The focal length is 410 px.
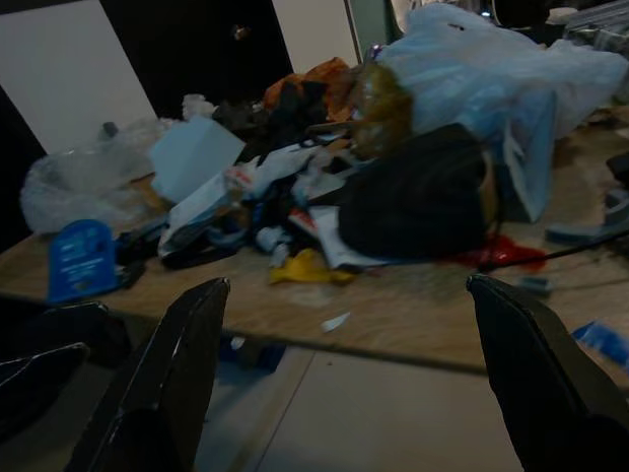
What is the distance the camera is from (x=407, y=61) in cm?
37.2

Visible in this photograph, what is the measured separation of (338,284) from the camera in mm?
301

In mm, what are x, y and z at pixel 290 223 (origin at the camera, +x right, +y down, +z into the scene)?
(-21, -11, 363)

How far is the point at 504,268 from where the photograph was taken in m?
0.261

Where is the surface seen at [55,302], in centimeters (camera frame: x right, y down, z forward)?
(-24.5, 6.3, 38.9)

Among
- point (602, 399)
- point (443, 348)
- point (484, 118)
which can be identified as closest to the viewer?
point (602, 399)

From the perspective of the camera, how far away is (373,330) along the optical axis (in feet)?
0.833

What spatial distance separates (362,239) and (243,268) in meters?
0.111

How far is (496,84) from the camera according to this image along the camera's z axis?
1.067 ft

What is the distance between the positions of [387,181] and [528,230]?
0.105m

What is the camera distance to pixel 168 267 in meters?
0.396

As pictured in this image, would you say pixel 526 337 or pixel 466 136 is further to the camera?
pixel 466 136

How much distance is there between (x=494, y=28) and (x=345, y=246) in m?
0.234

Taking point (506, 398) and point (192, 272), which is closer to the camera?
point (506, 398)

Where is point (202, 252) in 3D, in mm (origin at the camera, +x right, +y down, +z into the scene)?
(-108, 15, 396)

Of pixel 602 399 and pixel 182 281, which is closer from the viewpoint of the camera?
pixel 602 399

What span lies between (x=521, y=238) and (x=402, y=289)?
0.294 feet

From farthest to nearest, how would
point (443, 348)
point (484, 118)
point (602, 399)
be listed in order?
point (484, 118)
point (443, 348)
point (602, 399)

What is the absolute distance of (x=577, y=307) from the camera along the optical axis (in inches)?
8.76

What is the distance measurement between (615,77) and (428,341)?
0.250 meters

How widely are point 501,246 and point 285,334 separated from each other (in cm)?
15.7

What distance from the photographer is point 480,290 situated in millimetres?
102

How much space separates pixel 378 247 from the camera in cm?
30.5
